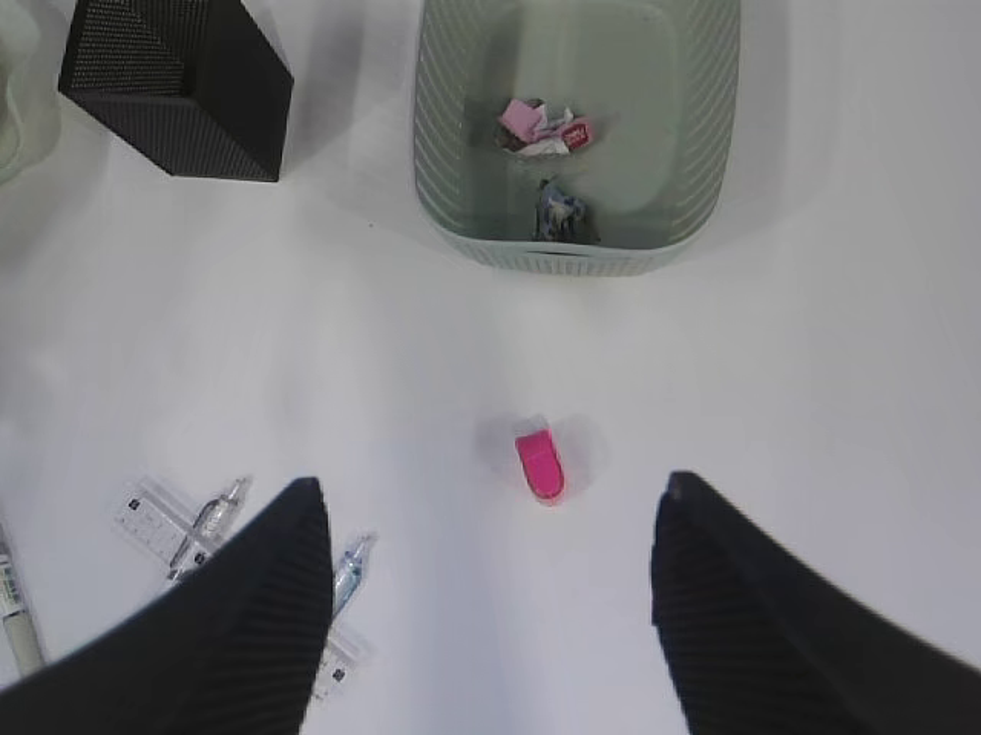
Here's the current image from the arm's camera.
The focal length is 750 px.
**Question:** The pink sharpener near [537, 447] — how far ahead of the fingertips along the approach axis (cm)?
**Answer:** Around 23.4 centimetres forward.

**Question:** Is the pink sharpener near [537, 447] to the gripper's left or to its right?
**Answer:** Pretty sure it's right.

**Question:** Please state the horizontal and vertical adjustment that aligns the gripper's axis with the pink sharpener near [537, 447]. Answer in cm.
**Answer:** The gripper should go 3.1 centimetres right and 14.2 centimetres down.

